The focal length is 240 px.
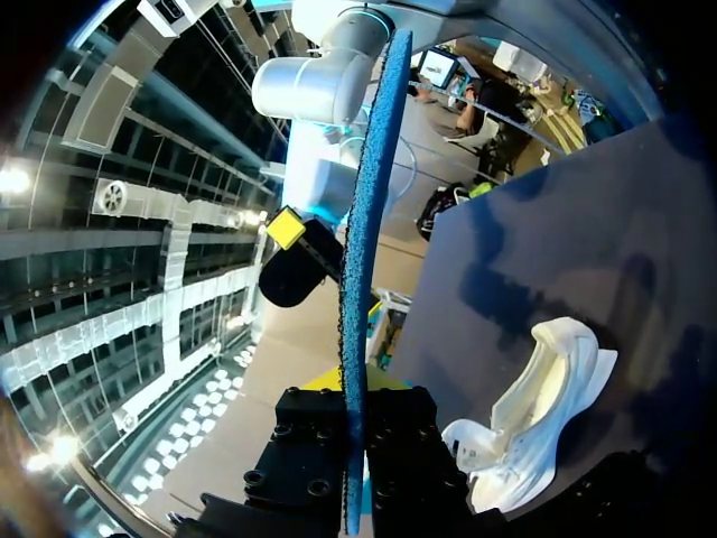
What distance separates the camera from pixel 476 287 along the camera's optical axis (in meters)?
0.527

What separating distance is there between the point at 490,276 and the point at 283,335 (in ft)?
8.743

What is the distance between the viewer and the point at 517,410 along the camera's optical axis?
18.7 cm

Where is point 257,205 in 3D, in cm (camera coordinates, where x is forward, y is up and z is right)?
(690.4, 220.4, -318.9)

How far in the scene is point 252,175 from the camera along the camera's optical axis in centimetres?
625.5

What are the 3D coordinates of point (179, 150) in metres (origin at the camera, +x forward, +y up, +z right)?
(3.559, 2.701, -3.860)

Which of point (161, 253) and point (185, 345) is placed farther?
point (185, 345)

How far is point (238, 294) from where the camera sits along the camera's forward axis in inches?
264.57

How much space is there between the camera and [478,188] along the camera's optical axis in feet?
5.895

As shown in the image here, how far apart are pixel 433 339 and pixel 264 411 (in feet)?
7.206

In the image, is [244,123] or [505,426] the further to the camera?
[244,123]

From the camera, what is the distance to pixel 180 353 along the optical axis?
478.6 centimetres

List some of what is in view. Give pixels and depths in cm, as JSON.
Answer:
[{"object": "insole", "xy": [364, 224], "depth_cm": 6.0}]

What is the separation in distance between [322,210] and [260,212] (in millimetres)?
7720

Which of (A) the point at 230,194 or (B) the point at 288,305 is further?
(A) the point at 230,194

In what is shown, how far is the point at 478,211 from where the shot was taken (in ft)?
1.986

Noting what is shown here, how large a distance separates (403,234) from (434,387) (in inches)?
74.02

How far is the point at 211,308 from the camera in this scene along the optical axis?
5.867 meters
